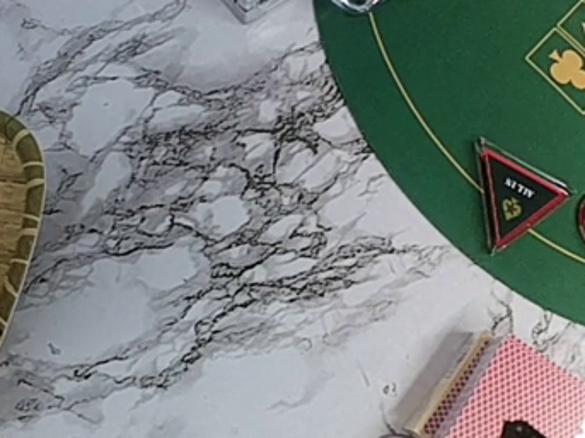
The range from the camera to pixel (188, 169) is 32.3 centimeters.
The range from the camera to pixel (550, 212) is 32.4 centimeters.
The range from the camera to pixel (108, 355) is 29.0 centimeters.
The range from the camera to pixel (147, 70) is 34.0 centimeters.
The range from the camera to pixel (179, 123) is 33.1 centimeters.
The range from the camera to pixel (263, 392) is 29.0 centimeters.
